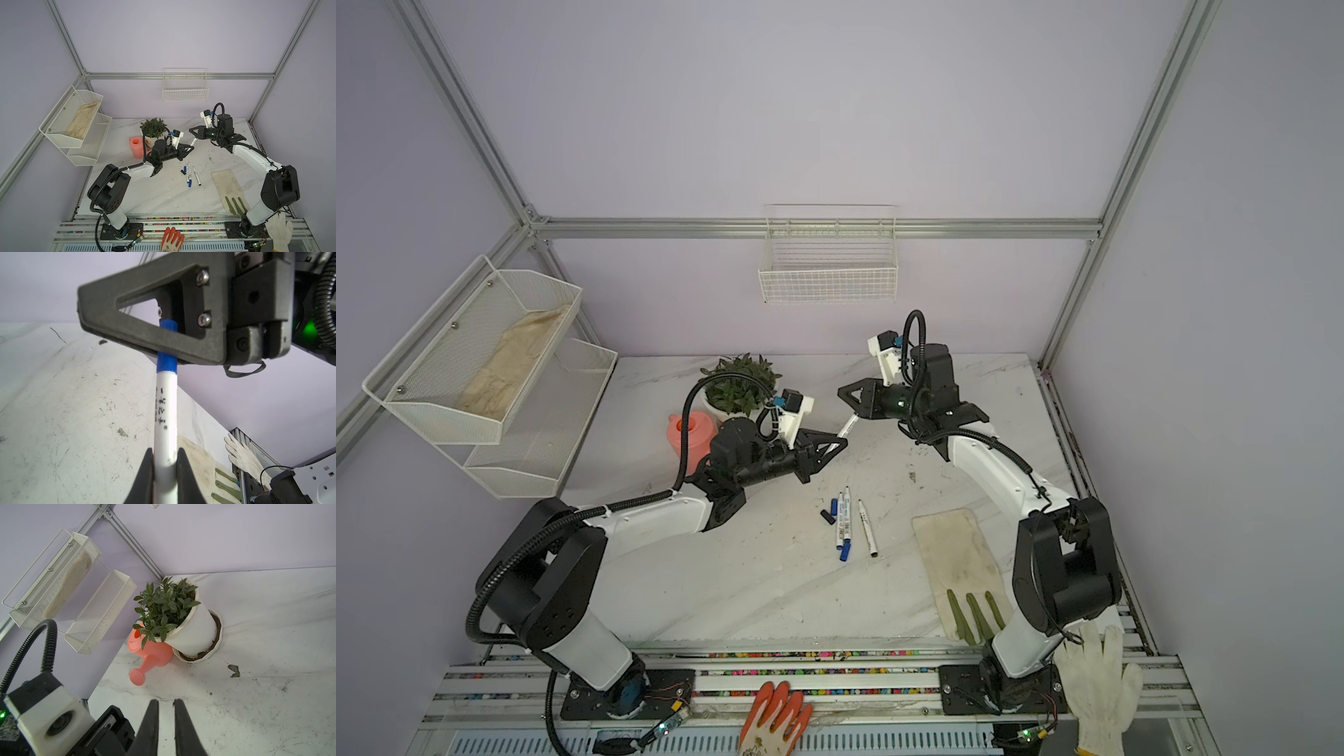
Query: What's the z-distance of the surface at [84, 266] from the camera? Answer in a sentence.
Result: In this image, the depth of the surface at [84, 266] is roughly 40.6 centimetres.
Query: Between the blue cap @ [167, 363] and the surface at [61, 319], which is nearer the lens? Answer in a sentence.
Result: Of the blue cap @ [167, 363] and the surface at [61, 319], the one nearer the lens is the blue cap @ [167, 363].
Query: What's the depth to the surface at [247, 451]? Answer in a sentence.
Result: Along the camera's viewing axis, the surface at [247, 451] is 56.0 centimetres out.
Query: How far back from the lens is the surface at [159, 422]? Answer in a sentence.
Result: From the lens, the surface at [159, 422] is about 7.8 centimetres away.
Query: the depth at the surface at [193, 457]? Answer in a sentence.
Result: The surface at [193, 457] sits 38.3 centimetres from the camera.
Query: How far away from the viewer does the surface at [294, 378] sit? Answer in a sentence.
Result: Relative to the camera, the surface at [294, 378] sits at a depth of 53.8 centimetres.
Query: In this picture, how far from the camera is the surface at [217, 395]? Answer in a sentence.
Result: The distance between the lens and the surface at [217, 395] is 64.4 centimetres.
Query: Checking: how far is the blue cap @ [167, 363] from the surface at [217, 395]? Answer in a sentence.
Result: The segment joining the blue cap @ [167, 363] and the surface at [217, 395] has a length of 60.7 centimetres.
